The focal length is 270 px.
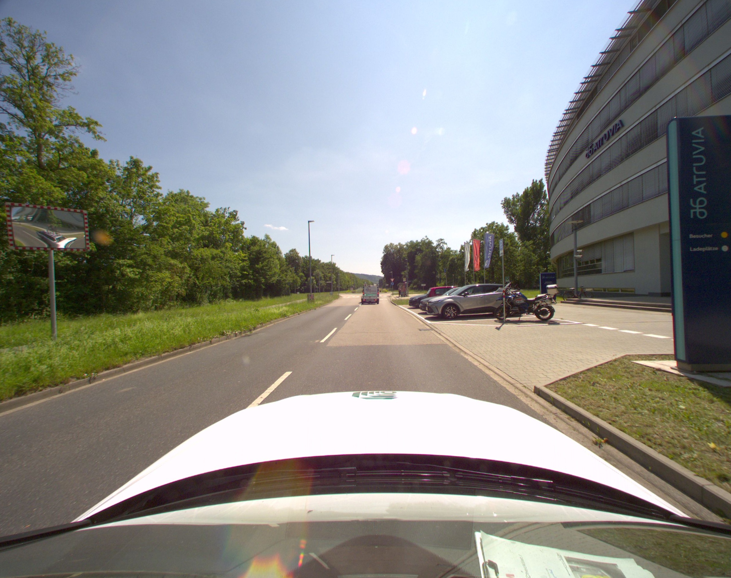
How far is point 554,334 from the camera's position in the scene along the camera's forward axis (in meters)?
7.73

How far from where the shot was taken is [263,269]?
39087 millimetres

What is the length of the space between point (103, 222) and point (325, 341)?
18793 mm

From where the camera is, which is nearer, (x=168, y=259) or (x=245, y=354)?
(x=245, y=354)

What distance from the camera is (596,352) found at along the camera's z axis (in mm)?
5765

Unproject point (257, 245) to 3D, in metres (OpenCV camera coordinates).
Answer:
(-18.28, -6.57, 43.98)

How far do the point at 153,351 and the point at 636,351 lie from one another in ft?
36.0

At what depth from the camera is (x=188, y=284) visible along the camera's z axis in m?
27.8

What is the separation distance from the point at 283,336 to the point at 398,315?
7.48 m

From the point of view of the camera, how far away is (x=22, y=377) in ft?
14.4

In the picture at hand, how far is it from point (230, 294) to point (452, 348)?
34274 millimetres

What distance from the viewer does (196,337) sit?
27.5 feet

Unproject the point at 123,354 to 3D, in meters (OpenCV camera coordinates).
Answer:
(-5.58, 1.49, 6.19)

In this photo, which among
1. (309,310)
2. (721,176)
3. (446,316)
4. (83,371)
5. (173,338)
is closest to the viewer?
(721,176)

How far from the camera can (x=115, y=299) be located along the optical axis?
18817 millimetres

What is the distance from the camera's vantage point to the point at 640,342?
634cm

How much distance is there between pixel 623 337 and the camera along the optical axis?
691cm

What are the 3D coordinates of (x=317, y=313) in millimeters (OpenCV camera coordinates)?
(-3898, 1867, 20156)

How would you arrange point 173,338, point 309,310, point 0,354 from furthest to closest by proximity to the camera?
point 309,310, point 173,338, point 0,354

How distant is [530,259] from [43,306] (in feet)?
214

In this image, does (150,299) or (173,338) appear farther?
(150,299)

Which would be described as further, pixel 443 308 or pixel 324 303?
pixel 324 303

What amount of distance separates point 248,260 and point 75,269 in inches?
878
